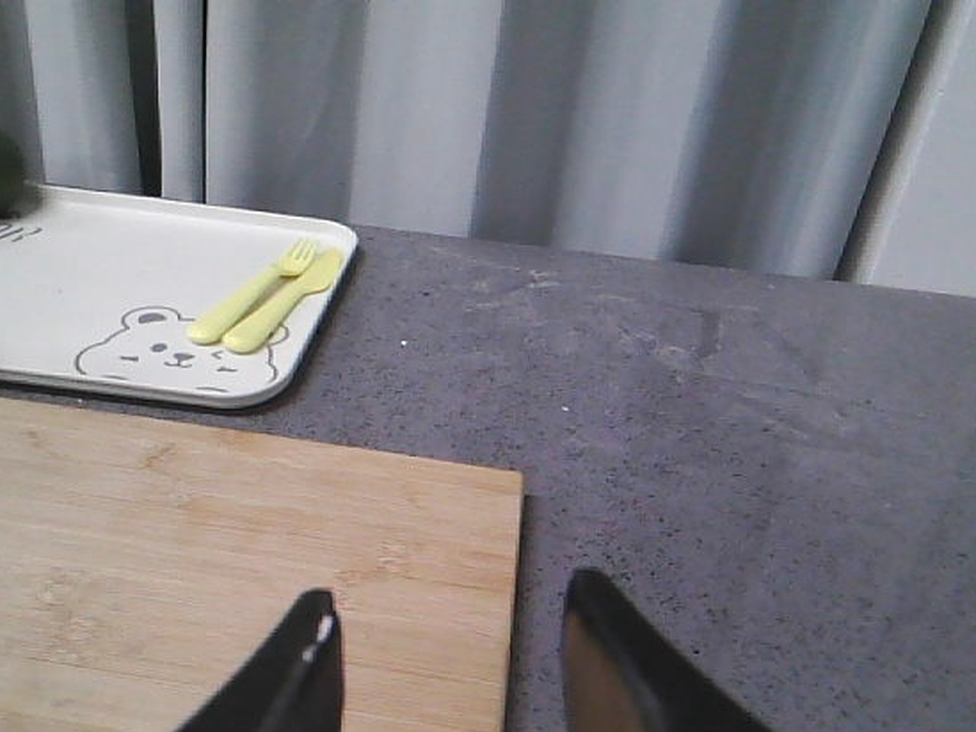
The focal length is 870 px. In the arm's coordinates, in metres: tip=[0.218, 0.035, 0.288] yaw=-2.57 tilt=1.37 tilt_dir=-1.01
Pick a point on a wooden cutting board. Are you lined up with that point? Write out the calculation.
Wooden cutting board: pixel (86, 567)
Going straight down, the gripper lands: below the picture
Gap right in the picture ≈ -0.140 m
Gap up in the picture ≈ 0.182 m
Picture right, in the arm's axes = (cos(yaw), sin(yaw)) = (cos(-2.57), sin(-2.57)) = (-0.841, -0.541)
Picture up, in the arm's axes = (-sin(yaw), cos(yaw)) = (0.541, -0.841)
Move = gap right * picture right + gap up * picture up = -0.140 * (-0.841, -0.541) + 0.182 * (0.541, -0.841) = (0.216, -0.077) m
Goal = tip + move = (0.218, 0.035) + (0.216, -0.077) = (0.434, -0.042) m
Length of the move = sqrt(0.216^2 + (-0.077)^2) = 0.229 m
Lined up (within 0.02 m)? 0.229 >= 0.02, so no
